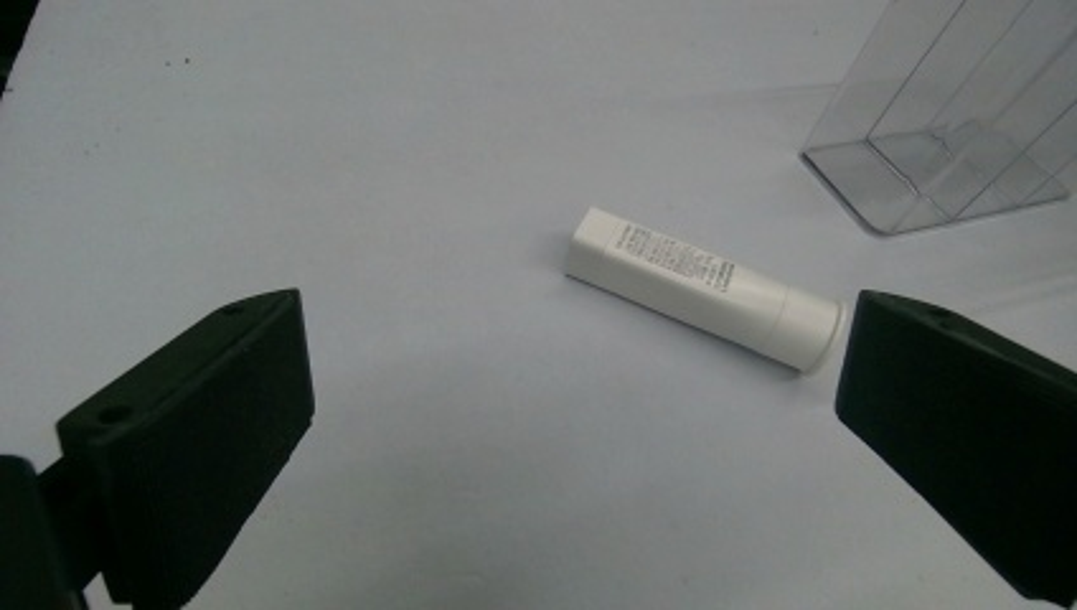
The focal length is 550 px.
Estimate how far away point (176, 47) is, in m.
0.249
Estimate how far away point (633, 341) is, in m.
0.187
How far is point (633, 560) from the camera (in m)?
0.146
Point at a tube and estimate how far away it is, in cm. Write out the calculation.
Position in the image: (704, 288)
Opposite edges: (573, 240), (830, 342)
Size in the image = √((830 − 573)² + (342 − 240)²) = 277 px
Actual size ≈ 8.7 cm
Distance = focal length × actual size / size in the image = 550 × 8.7 / 277 = 17.3 cm
